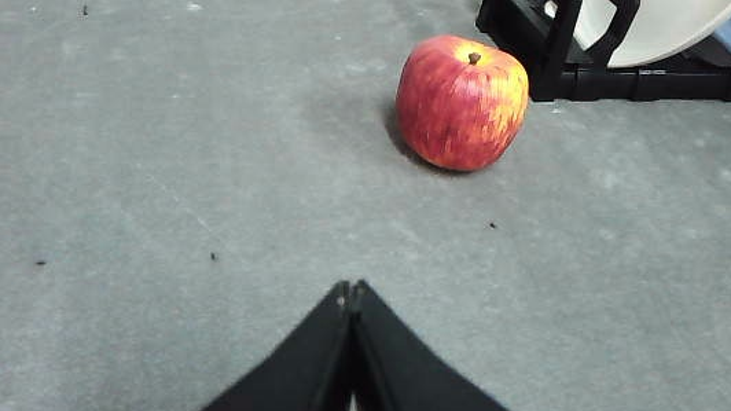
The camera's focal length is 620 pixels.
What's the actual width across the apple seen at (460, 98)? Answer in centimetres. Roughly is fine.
7

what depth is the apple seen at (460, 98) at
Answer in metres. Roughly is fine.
0.33

